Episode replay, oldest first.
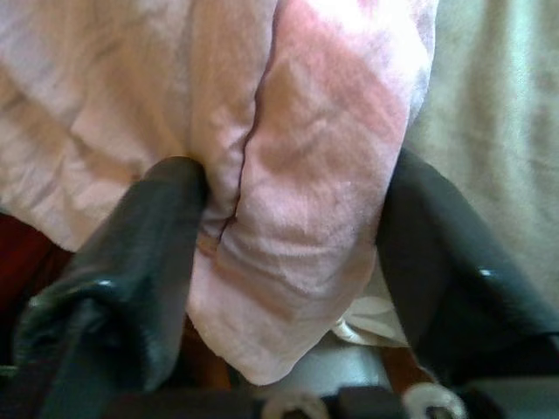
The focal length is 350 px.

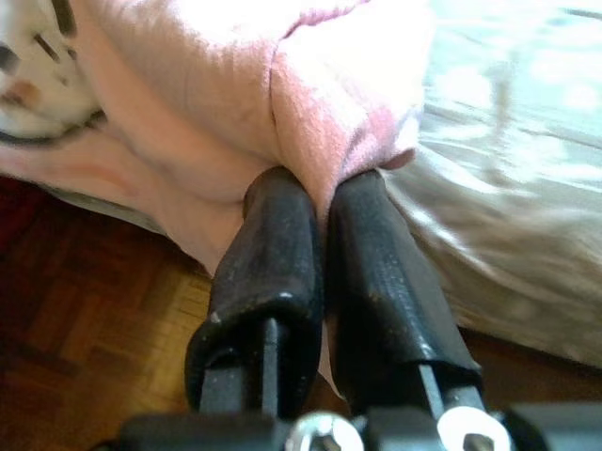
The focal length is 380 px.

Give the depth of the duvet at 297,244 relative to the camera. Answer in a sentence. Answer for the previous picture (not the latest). That's 8.4 centimeters.
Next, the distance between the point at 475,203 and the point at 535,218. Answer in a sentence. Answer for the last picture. My estimate is 5.2 centimeters.
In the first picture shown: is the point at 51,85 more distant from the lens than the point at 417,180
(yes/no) Yes.
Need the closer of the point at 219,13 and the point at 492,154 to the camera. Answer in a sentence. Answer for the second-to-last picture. The point at 219,13 is in front.
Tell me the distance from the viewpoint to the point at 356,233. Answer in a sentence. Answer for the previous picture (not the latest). It's about 8.4 centimeters away.
